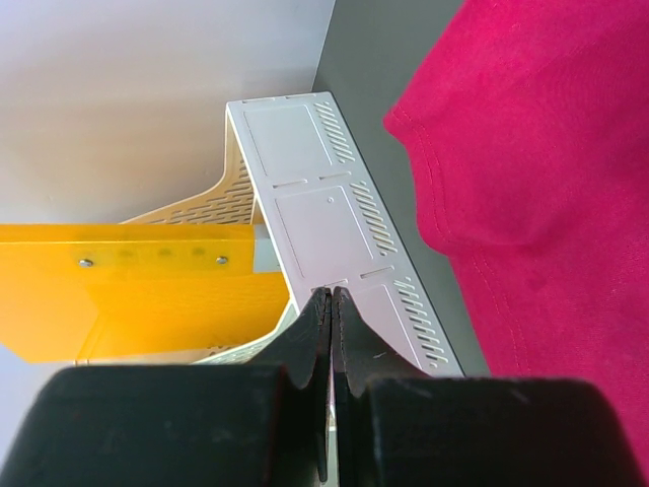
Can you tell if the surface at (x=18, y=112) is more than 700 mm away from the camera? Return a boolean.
False

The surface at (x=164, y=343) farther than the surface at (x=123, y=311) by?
80 mm.

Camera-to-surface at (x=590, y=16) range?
136 mm.

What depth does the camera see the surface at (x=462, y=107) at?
198 mm.

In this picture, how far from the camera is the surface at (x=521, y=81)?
165 mm.

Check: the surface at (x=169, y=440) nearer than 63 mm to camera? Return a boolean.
True

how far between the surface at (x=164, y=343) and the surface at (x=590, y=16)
427 mm.

